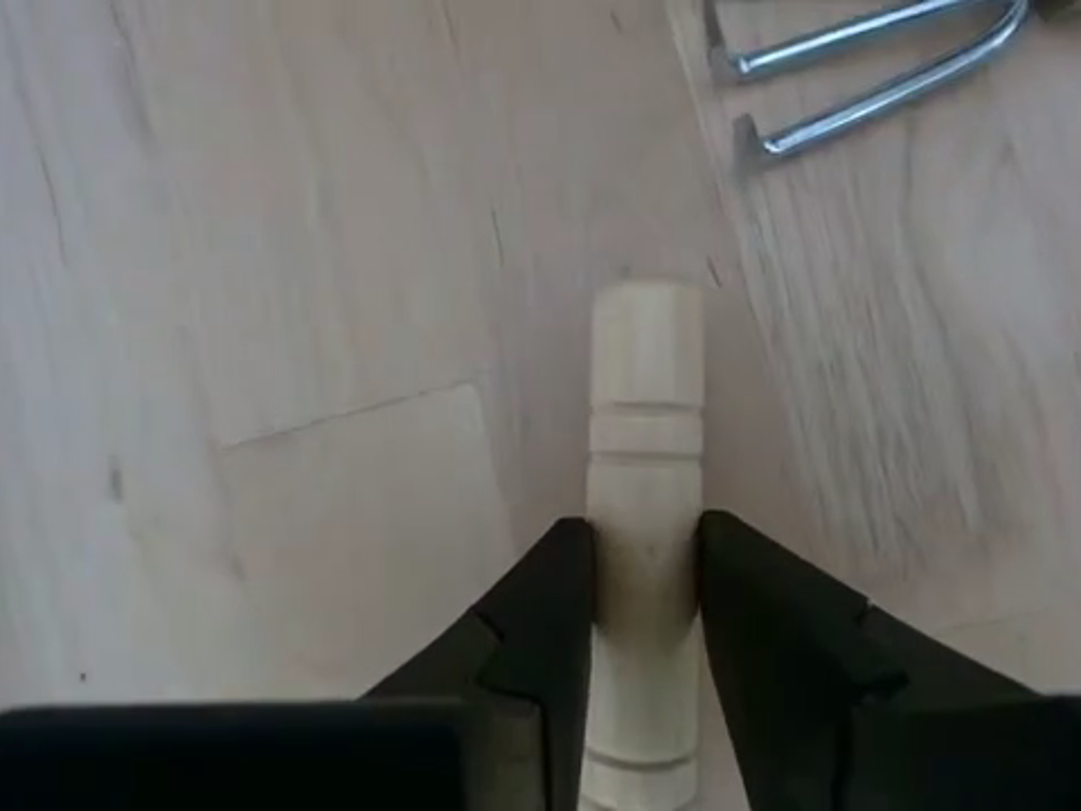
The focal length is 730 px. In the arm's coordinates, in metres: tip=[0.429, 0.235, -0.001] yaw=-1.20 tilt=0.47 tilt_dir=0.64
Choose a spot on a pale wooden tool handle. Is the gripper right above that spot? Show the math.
Pale wooden tool handle: at (645, 487)
Going straight down, the gripper lands at: (636, 540)
Gap right in the image ≈ 0.002 m
Gap up in the image ≈ 0.008 m
Image right, in the arm's axes = (cos(yaw), sin(yaw)) = (cos(-1.20), sin(-1.20)) = (0.362, -0.932)
Image up, in the arm's axes = (-sin(yaw), cos(yaw)) = (0.932, 0.362)
Move = gap right × image right + gap up × image up = 0.002 × (0.362, -0.932) + 0.008 × (0.932, 0.362) = (0.008, 0.001) m
New position = tip + move = (0.429, 0.235) + (0.008, 0.001) = (0.437, 0.236) m
Distance to move = √(0.008² + 0.001²) = 0.008 m
Lined up (within 0.02 m)? 0.008 < 0.02, so yes
